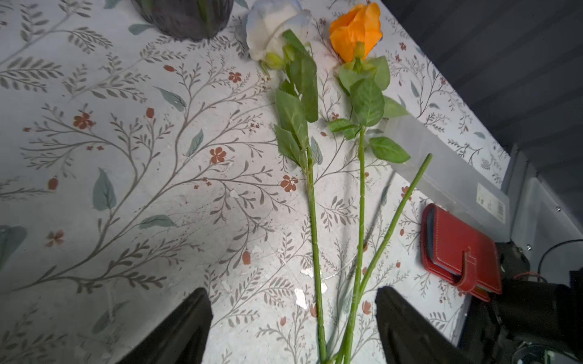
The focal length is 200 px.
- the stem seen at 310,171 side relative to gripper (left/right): right
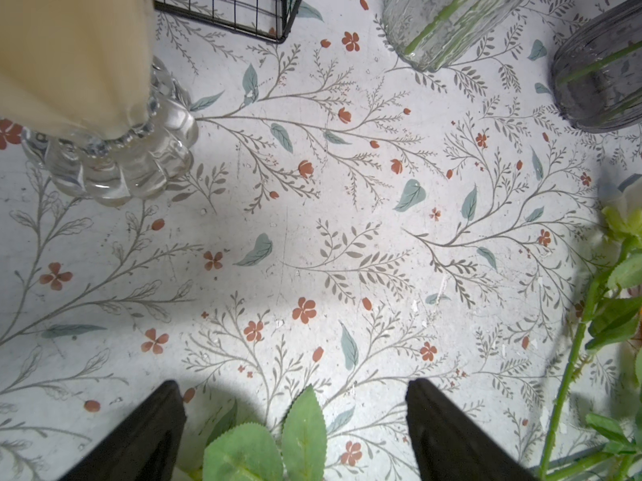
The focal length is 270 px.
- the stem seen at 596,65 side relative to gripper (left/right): right
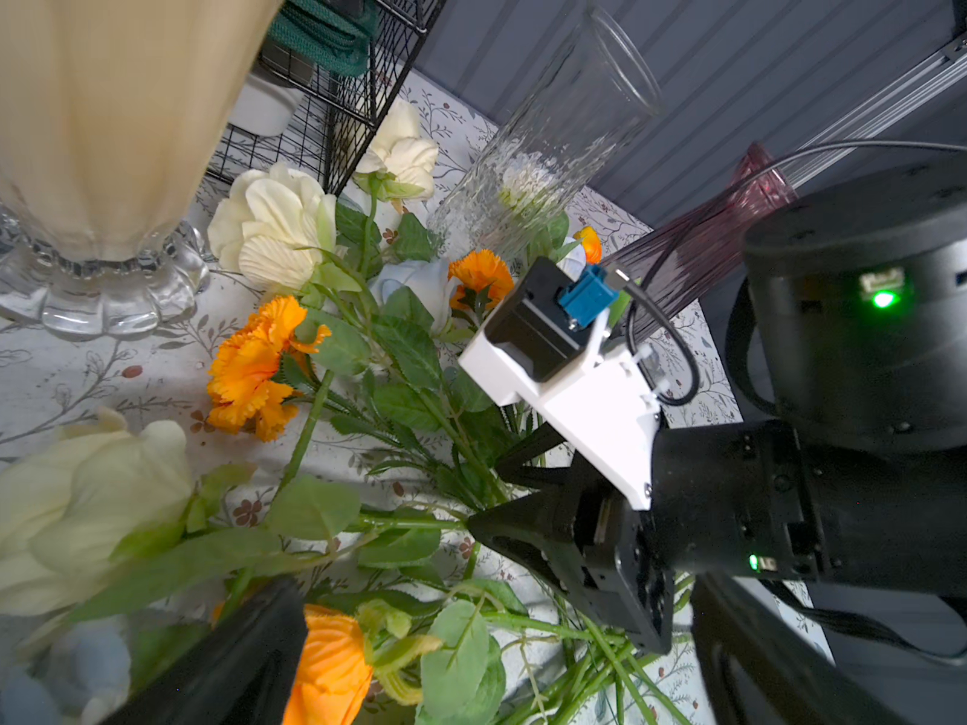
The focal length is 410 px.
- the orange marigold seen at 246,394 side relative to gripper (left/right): left
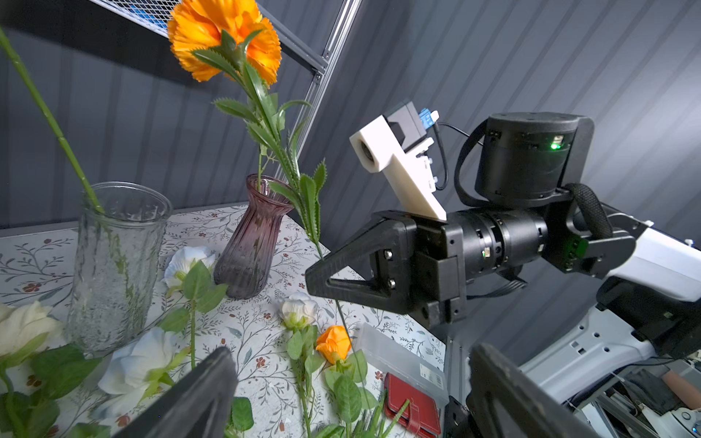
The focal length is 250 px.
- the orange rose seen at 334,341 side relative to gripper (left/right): left
